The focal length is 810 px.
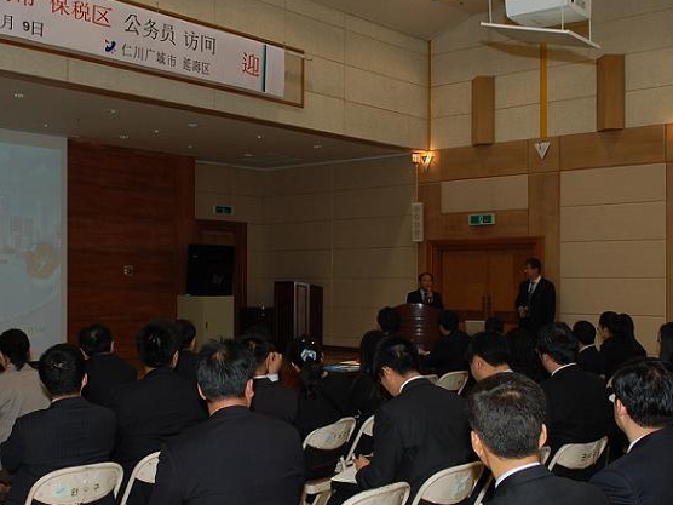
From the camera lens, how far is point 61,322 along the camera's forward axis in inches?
414

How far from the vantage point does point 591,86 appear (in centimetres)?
1033

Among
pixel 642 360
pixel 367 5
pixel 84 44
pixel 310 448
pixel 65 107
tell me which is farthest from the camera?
pixel 367 5

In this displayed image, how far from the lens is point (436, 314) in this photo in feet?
31.4

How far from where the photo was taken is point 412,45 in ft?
38.0

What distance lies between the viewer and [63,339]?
10.6 m

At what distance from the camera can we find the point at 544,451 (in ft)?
12.9

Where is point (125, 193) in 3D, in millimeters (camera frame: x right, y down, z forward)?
(-3065, -857, 11674)

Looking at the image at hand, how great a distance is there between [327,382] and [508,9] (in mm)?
2683

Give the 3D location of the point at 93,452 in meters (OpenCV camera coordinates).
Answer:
(-1.01, 0.83, 3.31)

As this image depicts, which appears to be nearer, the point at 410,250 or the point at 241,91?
the point at 241,91

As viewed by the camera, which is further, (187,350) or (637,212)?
(637,212)

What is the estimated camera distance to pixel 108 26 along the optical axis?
7.51 meters

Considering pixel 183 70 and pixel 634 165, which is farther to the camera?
pixel 634 165

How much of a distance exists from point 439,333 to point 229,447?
23.9 ft

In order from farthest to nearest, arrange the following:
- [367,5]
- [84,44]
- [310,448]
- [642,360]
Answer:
[367,5] → [84,44] → [310,448] → [642,360]

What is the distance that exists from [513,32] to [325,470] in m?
3.10

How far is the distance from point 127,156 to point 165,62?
4.01 metres

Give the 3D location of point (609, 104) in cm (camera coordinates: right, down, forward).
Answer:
(337, -182, 1004)

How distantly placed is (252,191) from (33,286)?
4.44m

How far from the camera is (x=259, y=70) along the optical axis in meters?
8.97

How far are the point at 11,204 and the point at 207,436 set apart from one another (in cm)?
843

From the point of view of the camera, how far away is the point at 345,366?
6.10 m
